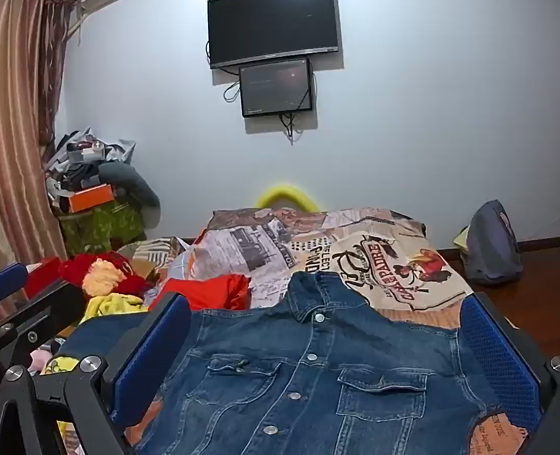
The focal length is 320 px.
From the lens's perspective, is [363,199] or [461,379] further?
[363,199]

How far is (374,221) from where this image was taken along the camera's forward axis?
0.982m

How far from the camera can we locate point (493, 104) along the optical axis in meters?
1.404

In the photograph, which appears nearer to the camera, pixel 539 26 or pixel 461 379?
pixel 461 379

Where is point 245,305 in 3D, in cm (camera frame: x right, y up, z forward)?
(-8.4, -18.4, 73.4)

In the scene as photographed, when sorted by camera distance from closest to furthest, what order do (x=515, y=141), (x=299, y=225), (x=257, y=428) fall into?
(x=257, y=428), (x=299, y=225), (x=515, y=141)

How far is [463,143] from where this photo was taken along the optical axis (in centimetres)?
152.4

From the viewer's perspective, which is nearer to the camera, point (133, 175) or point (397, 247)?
point (397, 247)

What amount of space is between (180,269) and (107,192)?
1.019 metres

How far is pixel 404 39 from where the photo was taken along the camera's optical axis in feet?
4.577

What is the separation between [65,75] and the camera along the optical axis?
72.43 inches

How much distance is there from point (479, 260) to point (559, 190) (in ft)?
2.815

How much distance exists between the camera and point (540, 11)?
3.595ft

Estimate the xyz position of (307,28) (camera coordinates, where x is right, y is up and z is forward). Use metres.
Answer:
(0.114, 1.032, 1.422)

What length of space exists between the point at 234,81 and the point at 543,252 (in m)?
2.243

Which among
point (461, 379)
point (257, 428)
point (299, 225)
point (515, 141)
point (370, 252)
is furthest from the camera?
point (515, 141)

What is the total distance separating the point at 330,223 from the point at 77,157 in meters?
1.624

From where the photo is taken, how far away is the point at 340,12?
4.620 feet

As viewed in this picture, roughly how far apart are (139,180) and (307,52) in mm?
1234

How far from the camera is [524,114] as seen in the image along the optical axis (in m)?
1.374

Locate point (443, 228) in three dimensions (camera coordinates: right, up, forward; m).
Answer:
(0.968, -0.014, 1.717)

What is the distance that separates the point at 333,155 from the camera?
170.2 centimetres

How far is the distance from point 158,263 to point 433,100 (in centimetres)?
159.9
